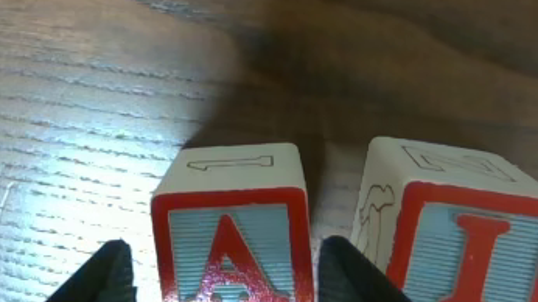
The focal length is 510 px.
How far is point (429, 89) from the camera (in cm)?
11.7
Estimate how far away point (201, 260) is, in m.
0.092
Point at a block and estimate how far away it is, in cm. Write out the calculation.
Position in the image: (229, 201)
Opposite edges: (155, 246), (309, 235)
Size in pixels = sqrt((309 - 155)^2 + (246 - 235)^2) = 154 px
True size: about 2.8 cm
Depth = focal length * true size / size in pixels = 510 * 2.8 / 154 = 9.3 cm
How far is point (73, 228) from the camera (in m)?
0.131
